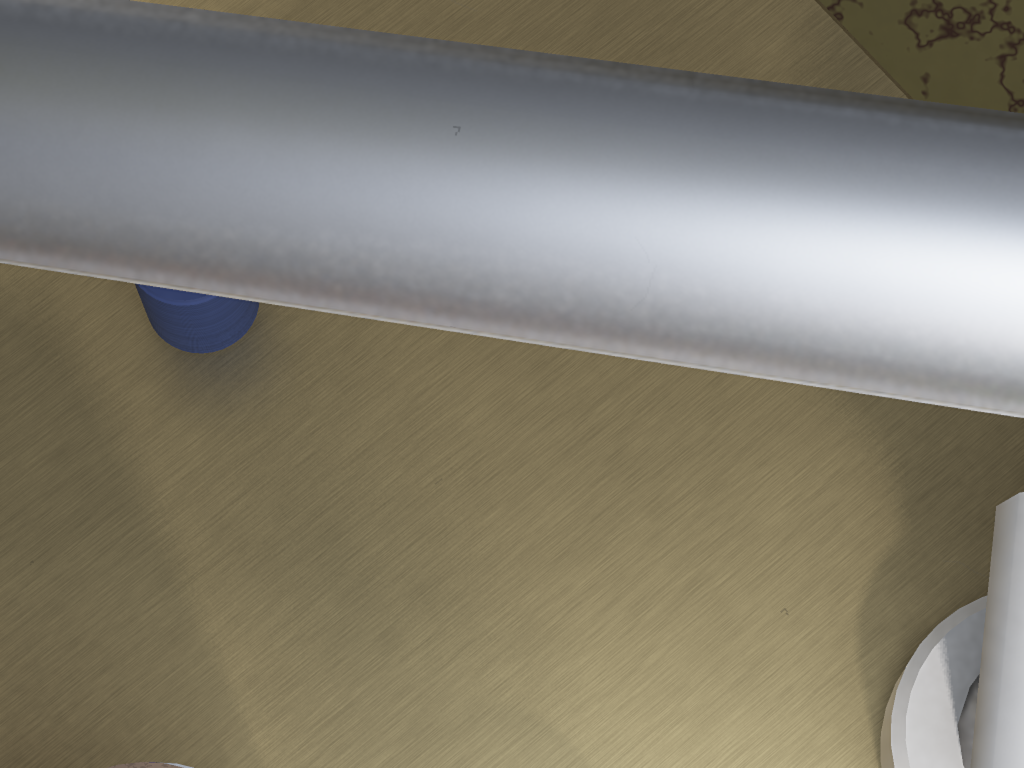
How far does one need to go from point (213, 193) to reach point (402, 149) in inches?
1.50

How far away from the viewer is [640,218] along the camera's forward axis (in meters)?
0.51

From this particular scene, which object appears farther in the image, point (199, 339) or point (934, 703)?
point (199, 339)

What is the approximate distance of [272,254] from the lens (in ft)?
1.76

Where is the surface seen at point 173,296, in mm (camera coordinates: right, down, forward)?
(-106, -27, 882)

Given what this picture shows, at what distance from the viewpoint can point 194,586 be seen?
905 millimetres

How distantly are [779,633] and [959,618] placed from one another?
6.2 cm

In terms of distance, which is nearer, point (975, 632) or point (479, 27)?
point (975, 632)

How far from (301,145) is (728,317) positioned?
0.283 ft

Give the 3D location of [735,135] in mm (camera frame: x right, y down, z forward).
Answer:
(41, -45, 513)

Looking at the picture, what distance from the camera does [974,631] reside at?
86.3cm

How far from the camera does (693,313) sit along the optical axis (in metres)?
0.52

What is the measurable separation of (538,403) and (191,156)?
400 millimetres

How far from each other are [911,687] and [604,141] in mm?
383

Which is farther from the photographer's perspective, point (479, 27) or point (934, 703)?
point (479, 27)

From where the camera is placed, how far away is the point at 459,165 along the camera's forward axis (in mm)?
520

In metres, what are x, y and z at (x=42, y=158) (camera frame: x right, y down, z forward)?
(-0.090, -0.043, 0.540)

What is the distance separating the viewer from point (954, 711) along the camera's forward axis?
856 millimetres

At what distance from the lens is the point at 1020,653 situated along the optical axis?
73.5cm

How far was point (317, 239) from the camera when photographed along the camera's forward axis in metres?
0.53

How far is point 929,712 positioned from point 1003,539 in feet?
0.38
